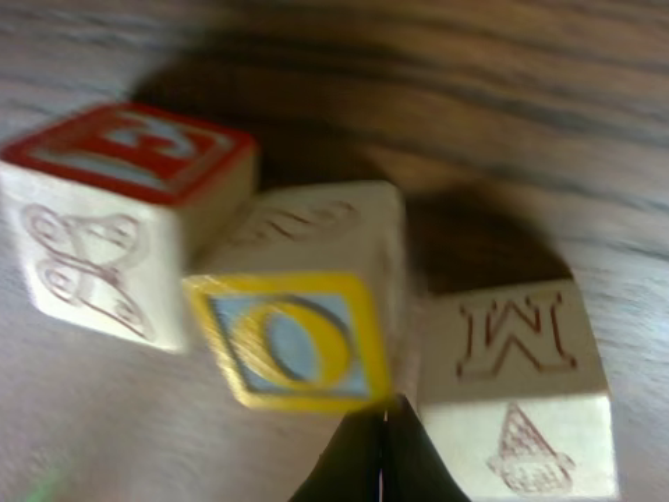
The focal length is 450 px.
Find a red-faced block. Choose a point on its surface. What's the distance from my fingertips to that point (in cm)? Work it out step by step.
Where the fingertips would meet: at (378, 415), depth ≈ 9.5 cm
Red-faced block: at (124, 183), depth ≈ 6.6 cm
Forward = object depth - fingertip depth = 6.6 - 9.5 = -2.9 cm
Right of the fingertips ≈ -3.7 cm
Down from the fingertips ≈ -4.5 cm
Distance = √(forward² + right² + down²) = √((-2.9)² + (-3.7)² + (-4.5)²) = 6.5 cm
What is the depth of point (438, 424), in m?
0.075
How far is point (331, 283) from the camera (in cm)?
6.4
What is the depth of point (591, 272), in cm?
9.0
